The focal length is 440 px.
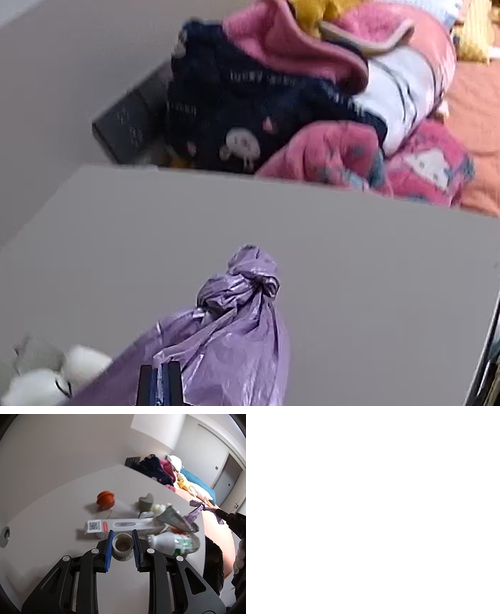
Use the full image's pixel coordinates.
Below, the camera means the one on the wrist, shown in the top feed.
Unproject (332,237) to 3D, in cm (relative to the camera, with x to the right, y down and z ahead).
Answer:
(5.7, 2.2, 29.2)

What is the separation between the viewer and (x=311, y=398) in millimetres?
208

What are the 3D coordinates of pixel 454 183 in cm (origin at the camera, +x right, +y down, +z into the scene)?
(29.6, -3.8, 57.5)

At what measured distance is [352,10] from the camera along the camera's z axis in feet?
2.283

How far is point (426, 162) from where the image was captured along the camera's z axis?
580mm

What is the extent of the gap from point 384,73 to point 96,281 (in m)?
0.512

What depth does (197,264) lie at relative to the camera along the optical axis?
317 mm

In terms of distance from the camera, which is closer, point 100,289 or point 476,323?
point 476,323

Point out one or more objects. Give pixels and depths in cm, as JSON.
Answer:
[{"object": "purple trash bag", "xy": [230, 346], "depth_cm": 15.3}]

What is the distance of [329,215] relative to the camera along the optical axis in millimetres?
310

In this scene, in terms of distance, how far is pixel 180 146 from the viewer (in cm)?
57.7

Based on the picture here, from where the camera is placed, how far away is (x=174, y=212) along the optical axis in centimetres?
38.2

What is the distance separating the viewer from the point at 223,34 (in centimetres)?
51.1

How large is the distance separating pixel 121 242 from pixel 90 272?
0.125ft

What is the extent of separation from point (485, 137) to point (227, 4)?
0.527 meters

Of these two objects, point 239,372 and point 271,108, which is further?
point 271,108

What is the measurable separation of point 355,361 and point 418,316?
0.145ft

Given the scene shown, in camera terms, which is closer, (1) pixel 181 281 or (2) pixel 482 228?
(2) pixel 482 228
